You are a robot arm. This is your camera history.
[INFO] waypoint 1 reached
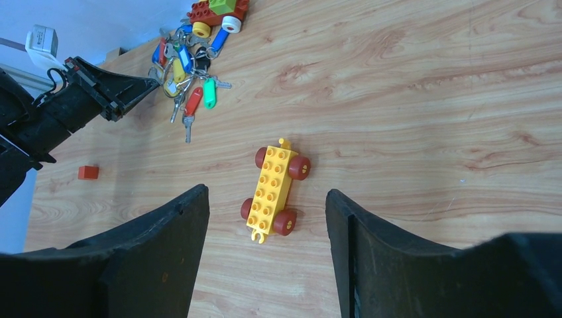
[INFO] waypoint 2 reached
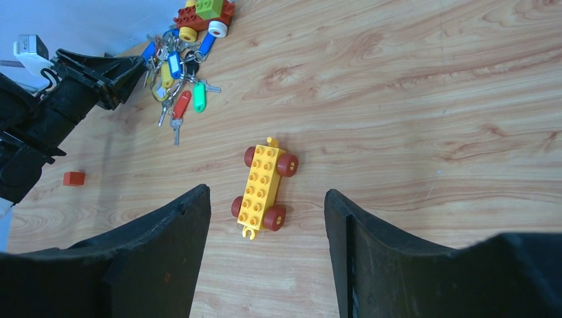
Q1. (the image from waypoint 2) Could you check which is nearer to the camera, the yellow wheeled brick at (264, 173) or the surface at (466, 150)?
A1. surface at (466, 150)

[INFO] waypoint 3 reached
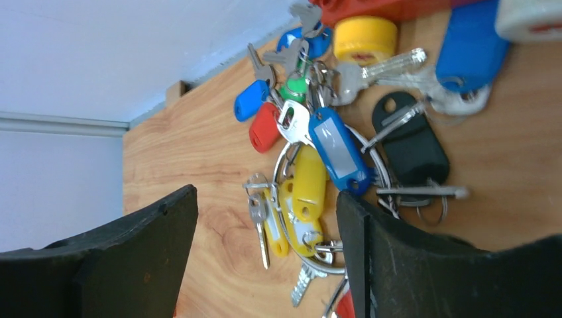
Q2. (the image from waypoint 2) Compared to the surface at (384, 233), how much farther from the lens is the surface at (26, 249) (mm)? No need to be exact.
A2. 536

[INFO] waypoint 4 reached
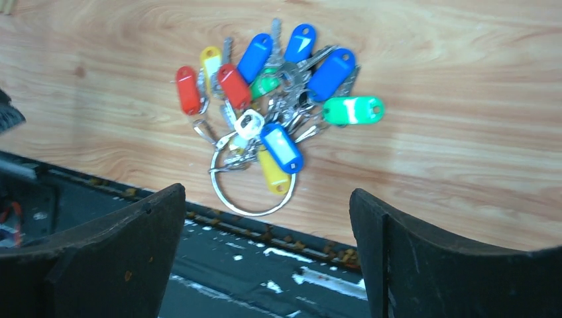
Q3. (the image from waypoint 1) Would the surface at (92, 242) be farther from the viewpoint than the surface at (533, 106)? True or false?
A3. false

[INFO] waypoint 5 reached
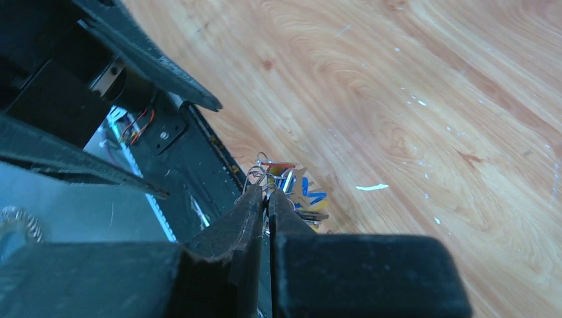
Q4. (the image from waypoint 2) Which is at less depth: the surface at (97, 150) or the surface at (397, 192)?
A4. surface at (397, 192)

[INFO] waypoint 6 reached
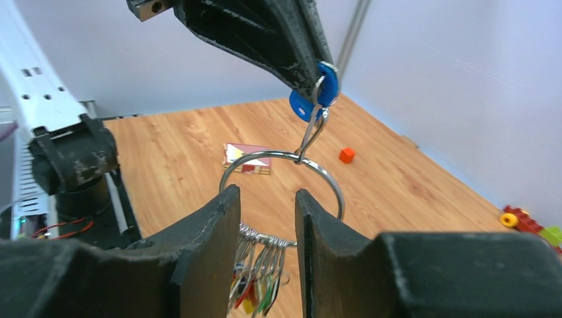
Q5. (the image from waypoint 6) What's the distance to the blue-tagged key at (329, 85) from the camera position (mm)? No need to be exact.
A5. 136

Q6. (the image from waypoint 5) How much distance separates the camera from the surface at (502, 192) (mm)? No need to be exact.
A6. 271

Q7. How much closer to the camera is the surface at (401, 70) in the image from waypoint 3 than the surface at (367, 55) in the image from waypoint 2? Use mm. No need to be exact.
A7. 196

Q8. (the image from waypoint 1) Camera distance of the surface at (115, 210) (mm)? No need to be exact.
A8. 514

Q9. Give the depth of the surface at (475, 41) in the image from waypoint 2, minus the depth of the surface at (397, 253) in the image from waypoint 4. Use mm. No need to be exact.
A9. 183

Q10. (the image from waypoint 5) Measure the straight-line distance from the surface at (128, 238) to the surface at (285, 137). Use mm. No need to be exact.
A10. 284

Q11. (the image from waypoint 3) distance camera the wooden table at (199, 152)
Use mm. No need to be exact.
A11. 295

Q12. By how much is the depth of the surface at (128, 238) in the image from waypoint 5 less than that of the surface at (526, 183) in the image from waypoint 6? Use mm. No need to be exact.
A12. 184

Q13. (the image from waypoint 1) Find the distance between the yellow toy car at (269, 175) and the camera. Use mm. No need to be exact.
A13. 321

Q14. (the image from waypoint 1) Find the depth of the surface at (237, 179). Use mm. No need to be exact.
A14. 379

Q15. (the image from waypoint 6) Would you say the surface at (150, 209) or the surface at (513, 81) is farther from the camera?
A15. surface at (513, 81)

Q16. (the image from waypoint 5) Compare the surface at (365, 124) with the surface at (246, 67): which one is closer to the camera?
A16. surface at (365, 124)

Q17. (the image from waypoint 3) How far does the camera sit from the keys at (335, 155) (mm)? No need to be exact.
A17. 143

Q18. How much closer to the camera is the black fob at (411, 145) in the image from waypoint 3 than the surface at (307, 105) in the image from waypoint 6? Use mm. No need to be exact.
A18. 39

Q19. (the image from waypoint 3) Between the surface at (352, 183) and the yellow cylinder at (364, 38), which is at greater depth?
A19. surface at (352, 183)

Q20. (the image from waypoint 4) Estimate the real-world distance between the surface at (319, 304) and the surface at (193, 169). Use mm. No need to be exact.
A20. 175

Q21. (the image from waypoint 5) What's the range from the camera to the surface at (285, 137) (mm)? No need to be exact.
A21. 359

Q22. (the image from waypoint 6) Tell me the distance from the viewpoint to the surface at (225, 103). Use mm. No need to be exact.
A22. 813

